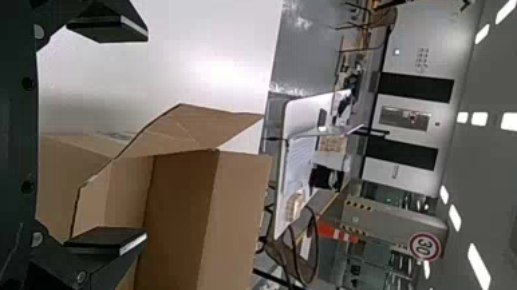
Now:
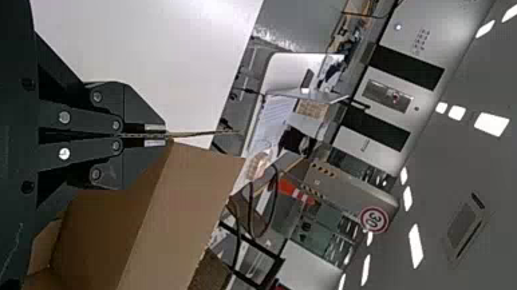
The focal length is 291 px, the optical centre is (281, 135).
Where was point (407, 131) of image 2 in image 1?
[435, 148]
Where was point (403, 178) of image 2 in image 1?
[445, 197]
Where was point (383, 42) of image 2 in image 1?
[386, 68]
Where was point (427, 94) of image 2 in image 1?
[444, 107]
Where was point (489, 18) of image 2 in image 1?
[483, 23]
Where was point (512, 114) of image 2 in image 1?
out of view
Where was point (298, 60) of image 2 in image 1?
[309, 103]
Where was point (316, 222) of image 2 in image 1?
[365, 263]
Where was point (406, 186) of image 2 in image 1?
[450, 205]
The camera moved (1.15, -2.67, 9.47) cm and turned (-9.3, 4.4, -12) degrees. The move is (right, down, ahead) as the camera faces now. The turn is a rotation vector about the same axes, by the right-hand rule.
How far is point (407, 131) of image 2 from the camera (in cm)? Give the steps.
In image 1: (435, 148)
Lens distortion: small
With the camera's turn undone = (435, 148) rotated by (9.3, -4.4, 12) degrees = (406, 130)
Parallax in x = 406 - 407 = -1 px, too small to triangulate
Estimated depth: about 934.2 cm
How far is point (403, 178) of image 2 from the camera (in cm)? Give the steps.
In image 1: (445, 197)
Lens distortion: small
With the camera's turn undone = (445, 197) rotated by (9.3, -4.4, 12) degrees = (402, 176)
Parallax in y = 176 - 178 = -2 px, too small to triangulate
Estimated depth: about 863.1 cm
